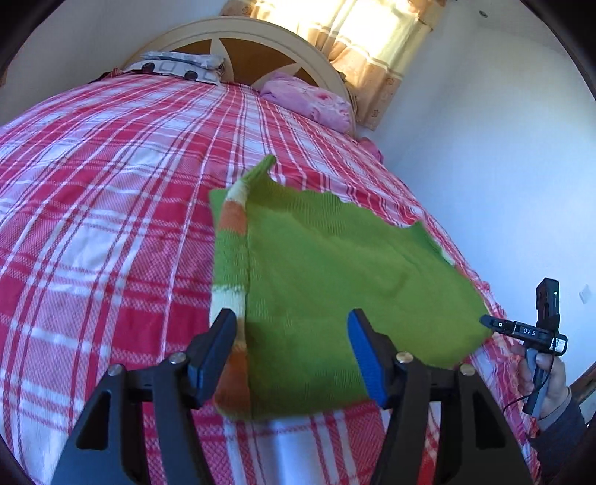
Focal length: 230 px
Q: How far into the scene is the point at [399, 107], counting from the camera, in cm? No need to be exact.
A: 151
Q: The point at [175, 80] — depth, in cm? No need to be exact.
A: 75
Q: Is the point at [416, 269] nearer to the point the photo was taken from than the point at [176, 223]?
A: nope
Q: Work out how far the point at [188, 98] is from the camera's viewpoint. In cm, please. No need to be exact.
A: 52
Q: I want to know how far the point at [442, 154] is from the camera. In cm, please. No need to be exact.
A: 147
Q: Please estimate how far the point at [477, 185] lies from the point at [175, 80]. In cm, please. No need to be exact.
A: 196
